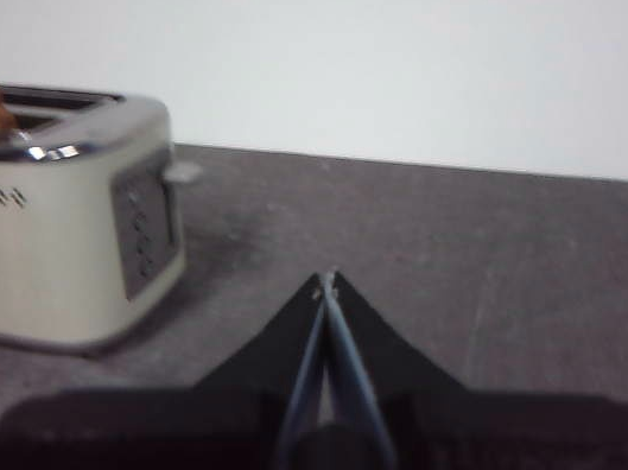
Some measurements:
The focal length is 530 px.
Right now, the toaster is 30.7 cm from the gripper tips.
